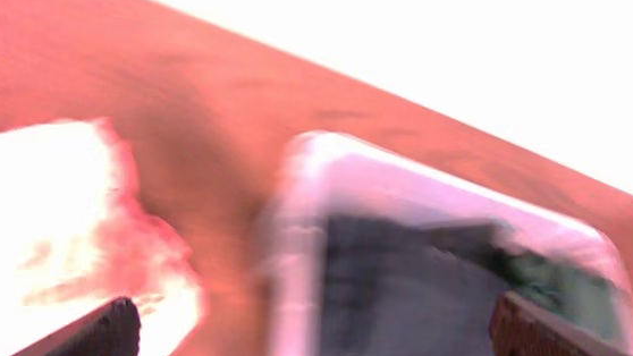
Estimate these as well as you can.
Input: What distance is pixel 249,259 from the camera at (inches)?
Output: ~14.3 in
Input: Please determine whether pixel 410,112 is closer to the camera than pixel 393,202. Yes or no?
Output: no
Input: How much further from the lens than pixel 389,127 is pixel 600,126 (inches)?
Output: ~3.8 in
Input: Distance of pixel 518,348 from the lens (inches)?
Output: ~3.3 in
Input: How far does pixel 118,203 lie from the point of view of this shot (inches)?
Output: ~11.1 in
